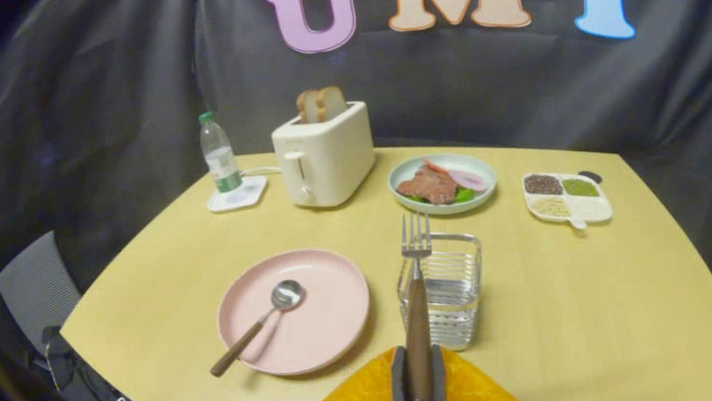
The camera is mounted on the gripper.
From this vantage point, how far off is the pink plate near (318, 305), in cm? It's 38.0 centimeters away.
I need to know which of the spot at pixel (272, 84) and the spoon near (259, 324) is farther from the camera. That would be the spot at pixel (272, 84).
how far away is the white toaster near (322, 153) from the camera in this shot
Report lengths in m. 0.522 meters from the camera.
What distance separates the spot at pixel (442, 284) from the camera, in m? 0.350 meters from the camera.
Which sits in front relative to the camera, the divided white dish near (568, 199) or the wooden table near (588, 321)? The wooden table is the nearer one.
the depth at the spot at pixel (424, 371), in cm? The spot at pixel (424, 371) sits about 10.5 centimeters away.
